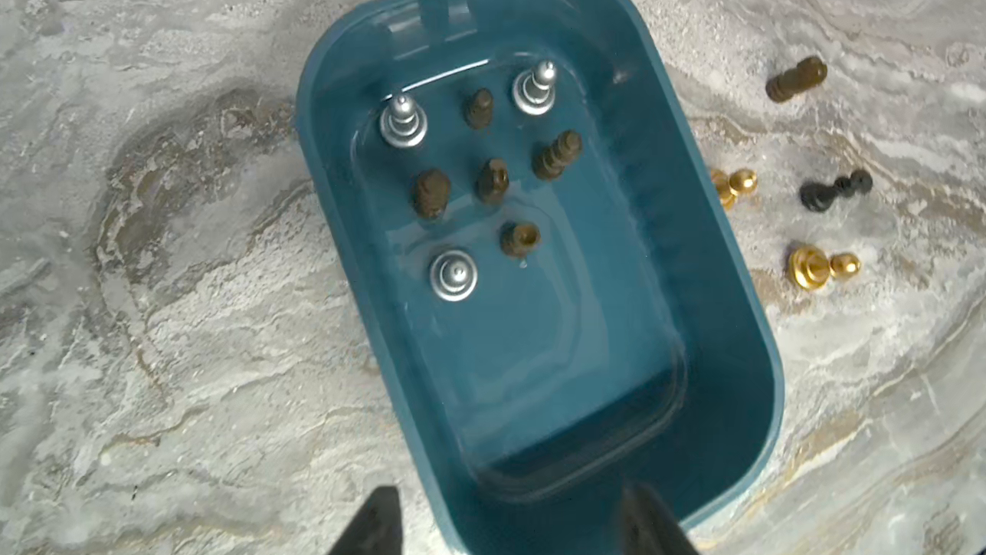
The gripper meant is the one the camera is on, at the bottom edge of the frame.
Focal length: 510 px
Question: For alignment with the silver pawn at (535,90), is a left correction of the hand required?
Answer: no

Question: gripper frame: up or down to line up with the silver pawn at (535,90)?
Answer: up

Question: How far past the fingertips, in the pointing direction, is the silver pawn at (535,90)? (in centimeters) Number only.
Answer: 21.4

